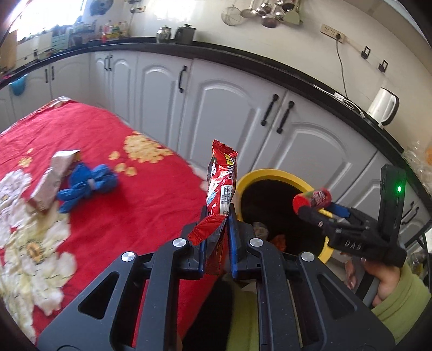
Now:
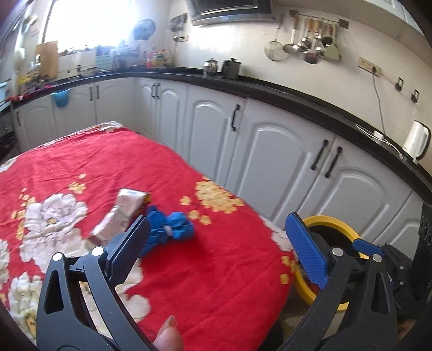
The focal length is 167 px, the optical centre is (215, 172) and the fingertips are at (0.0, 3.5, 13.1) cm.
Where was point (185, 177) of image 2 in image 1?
[116, 134]
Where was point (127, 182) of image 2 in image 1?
[66, 147]
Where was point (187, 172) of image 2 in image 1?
[120, 129]
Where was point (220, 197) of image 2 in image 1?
[147, 148]
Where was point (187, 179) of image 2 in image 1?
[118, 135]
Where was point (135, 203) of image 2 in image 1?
[66, 162]
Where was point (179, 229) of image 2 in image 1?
[100, 180]
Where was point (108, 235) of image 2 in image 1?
[43, 195]
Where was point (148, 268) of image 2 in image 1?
[75, 223]
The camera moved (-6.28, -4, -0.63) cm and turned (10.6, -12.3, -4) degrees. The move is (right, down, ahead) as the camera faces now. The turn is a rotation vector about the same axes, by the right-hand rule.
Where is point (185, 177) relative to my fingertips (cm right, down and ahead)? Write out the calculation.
Match in image 1: (116, 134)
Lens distortion: too large to triangulate
Depth ≈ 32.4 cm
Right of the camera ≈ -6.0 cm
Down from the camera ≈ 1.1 cm
From the fingertips = (right, down, depth) - fingertips = (-6.0, 1.1, 32.4) - (0.0, 3.5, 13.1) = (-6.0, -2.4, 19.3) cm
Between the fingers? no
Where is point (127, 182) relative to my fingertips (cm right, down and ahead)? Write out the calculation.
Match in image 1: (66, 147)
Lens distortion: too large to triangulate
Depth ≈ 29.1 cm
Right of the camera ≈ -17.0 cm
Down from the camera ≈ 2.1 cm
From the fingertips = (right, down, depth) - fingertips = (-17.0, 2.1, 29.1) - (0.0, 3.5, 13.1) = (-17.0, -1.4, 16.0) cm
Between the fingers? no
